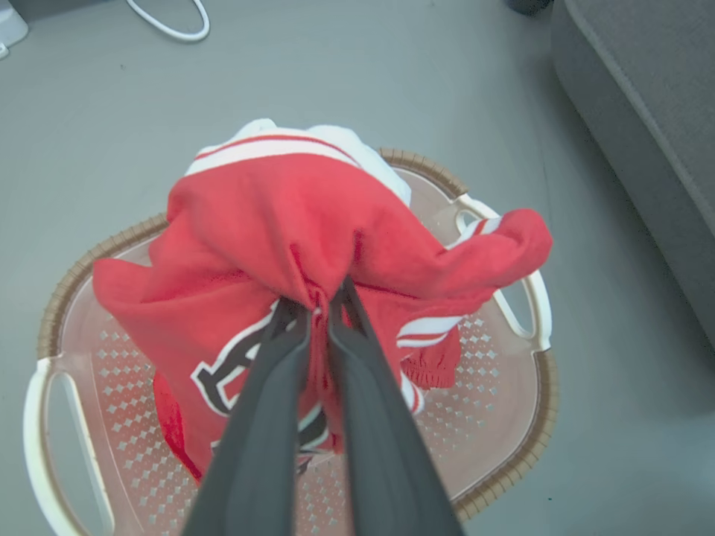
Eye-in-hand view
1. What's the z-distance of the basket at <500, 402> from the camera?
0.265 meters.
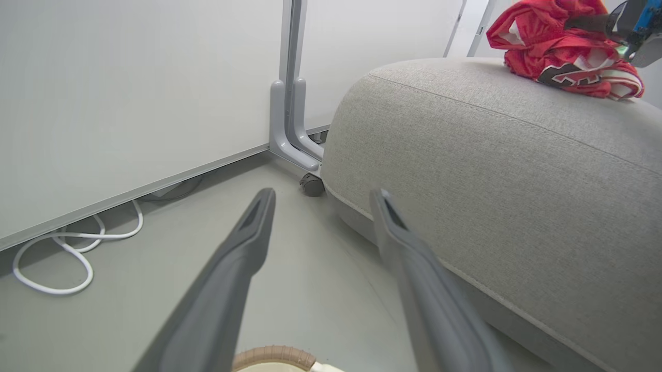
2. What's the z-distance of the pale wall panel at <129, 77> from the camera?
0.370 meters.
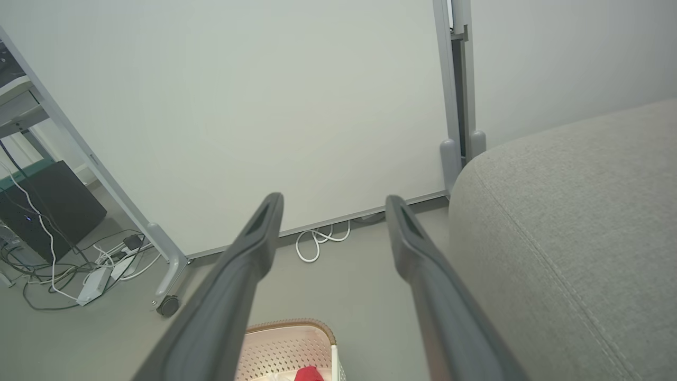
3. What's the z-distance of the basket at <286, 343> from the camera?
0.502 meters.
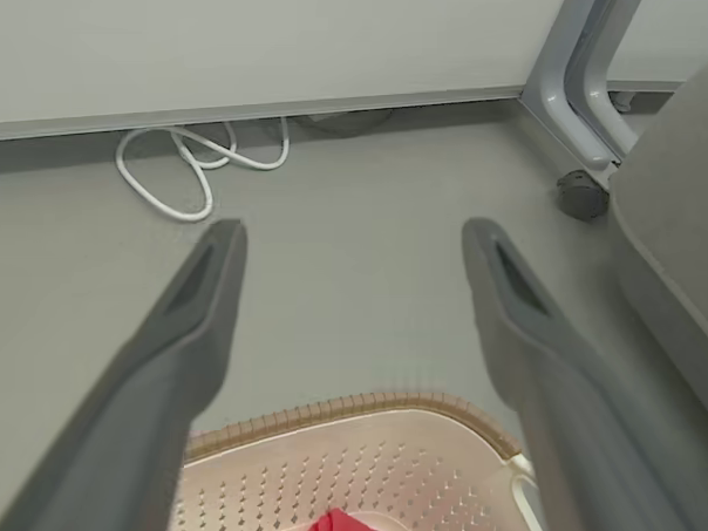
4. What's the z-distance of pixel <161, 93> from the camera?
0.564 meters.
